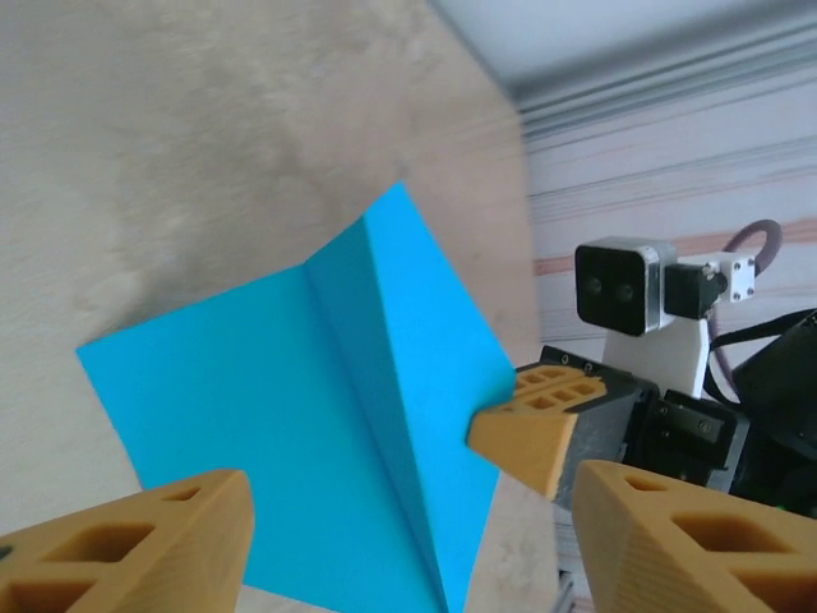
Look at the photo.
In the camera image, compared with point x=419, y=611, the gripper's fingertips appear higher.
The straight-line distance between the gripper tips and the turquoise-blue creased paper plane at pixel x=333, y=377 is 9.6 cm.
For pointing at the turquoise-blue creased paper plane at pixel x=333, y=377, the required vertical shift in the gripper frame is down.
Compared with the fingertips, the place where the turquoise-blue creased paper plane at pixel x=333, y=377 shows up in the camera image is higher.
